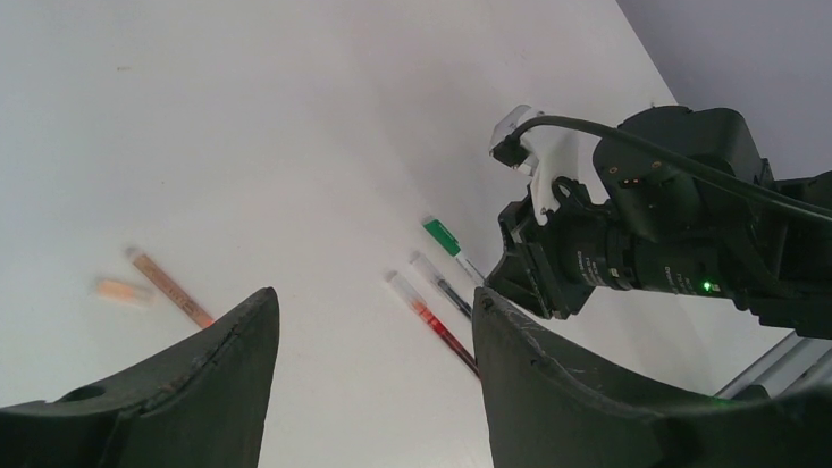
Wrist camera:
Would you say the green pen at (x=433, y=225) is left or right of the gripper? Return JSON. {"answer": "right"}
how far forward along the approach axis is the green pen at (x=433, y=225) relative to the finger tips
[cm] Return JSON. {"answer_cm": 23.3}
